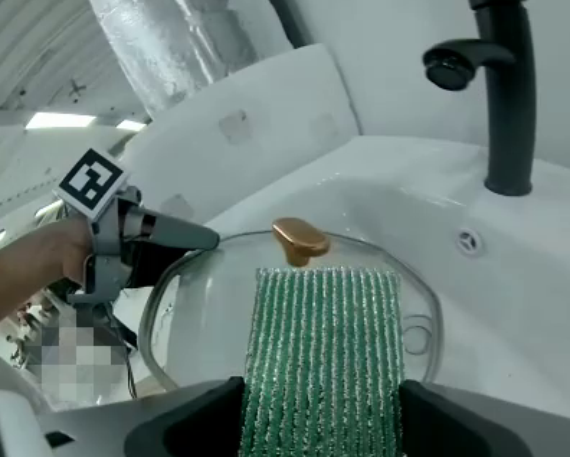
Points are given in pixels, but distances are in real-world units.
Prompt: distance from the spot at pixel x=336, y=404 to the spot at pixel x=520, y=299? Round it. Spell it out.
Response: eighteen centimetres

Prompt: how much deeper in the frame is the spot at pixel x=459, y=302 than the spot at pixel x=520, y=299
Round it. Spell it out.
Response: seven centimetres

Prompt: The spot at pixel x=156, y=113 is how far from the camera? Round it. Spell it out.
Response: forty-seven centimetres

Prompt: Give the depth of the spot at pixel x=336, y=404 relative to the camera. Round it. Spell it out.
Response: six centimetres

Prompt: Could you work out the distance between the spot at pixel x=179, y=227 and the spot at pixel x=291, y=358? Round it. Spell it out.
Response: twenty-one centimetres

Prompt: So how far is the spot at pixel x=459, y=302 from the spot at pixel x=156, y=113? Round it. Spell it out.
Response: sixty-seven centimetres

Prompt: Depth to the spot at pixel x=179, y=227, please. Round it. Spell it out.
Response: twenty-four centimetres

